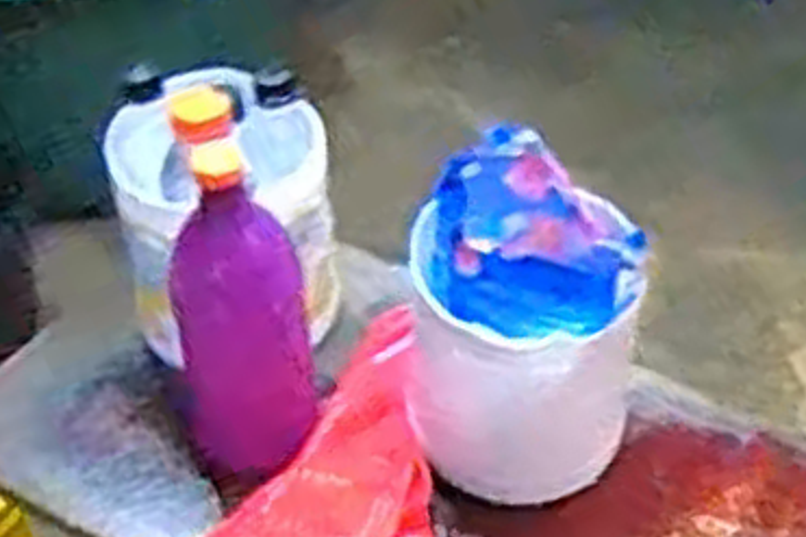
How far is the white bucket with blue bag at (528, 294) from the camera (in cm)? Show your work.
Endpoints: (526, 126), (501, 506)
Physical span ≈ 25.3 cm
Apparent span = √((526 − 501)² + (506 − 126)²) = 381 px
Focal length ≈ 1510 px
Depth = focal length × physical span / apparent span = 1510 × 25.3 / 381 = 100.3 cm
